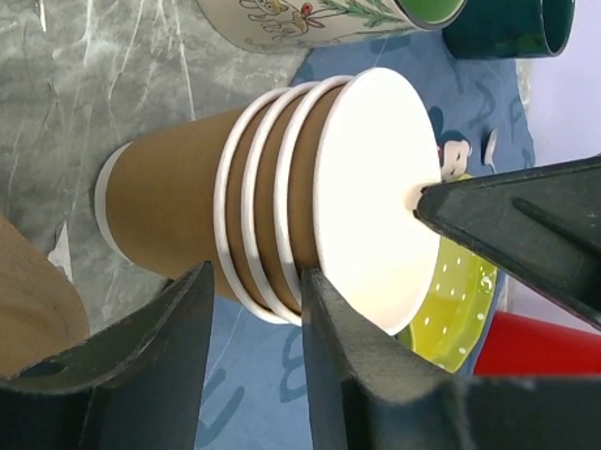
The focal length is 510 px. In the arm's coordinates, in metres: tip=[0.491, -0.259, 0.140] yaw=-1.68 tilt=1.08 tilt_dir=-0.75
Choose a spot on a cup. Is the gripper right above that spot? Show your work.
Cup: pixel (516, 15)
Spot straight below the gripper: (214, 269)
Offset right in the image ~ 0.330 m
Offset up in the image ~ 0.156 m
Image right, in the arm's axes = (cos(yaw), sin(yaw)) = (cos(-1.68), sin(-1.68)) = (-0.109, -0.994)
Image up, in the arm's axes = (-sin(yaw), cos(yaw)) = (0.994, -0.109)
Move = offset right * image right + offset up * image up = 0.330 * (-0.109, -0.994) + 0.156 * (0.994, -0.109) = (0.119, -0.345) m
New position = tip + move = (0.491, -0.259) + (0.119, -0.345) = (0.610, -0.604) m
Distance to move = sqrt(0.119**2 + (-0.345)**2) = 0.365 m
Lined up (within 0.02 m)? 0.365 >= 0.02, so no
